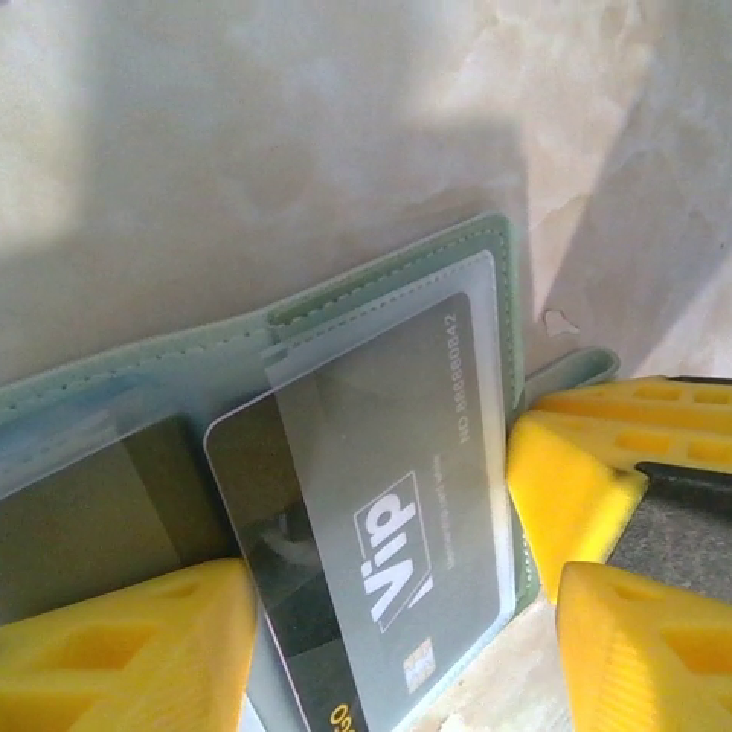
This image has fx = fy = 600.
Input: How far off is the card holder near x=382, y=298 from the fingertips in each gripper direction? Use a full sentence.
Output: In gripper coordinates, the offset from the fingertips to the card holder near x=382, y=298 is 0.2 in left, 1.5 in up and 1.2 in forward.
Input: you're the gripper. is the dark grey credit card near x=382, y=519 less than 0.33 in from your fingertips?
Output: Nope.
